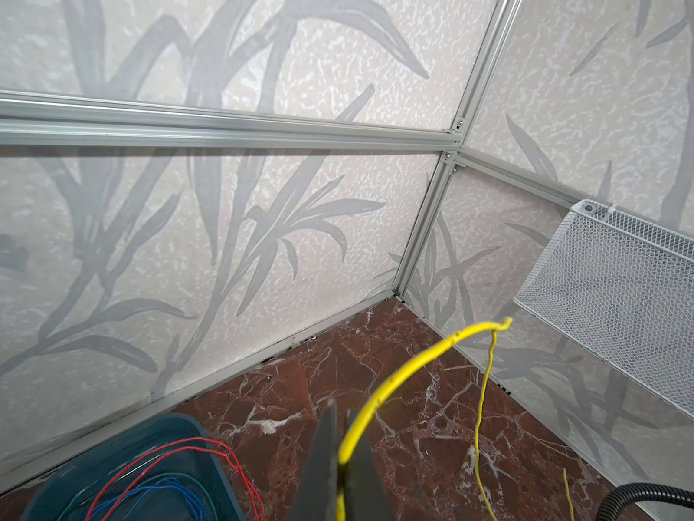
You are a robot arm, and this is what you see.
Between the spot at (x=609, y=427) and the spot at (x=105, y=443), the one closer to the camera is the spot at (x=105, y=443).
Judging by eye, the spot at (x=219, y=283) is 44 cm from the camera.
From the viewpoint of this photo, the spot at (x=664, y=457) is 52 cm away.
Between the spot at (x=684, y=341) and the spot at (x=499, y=157), the one closer to the camera is the spot at (x=684, y=341).
The spot at (x=539, y=466) sits 51 cm from the camera.
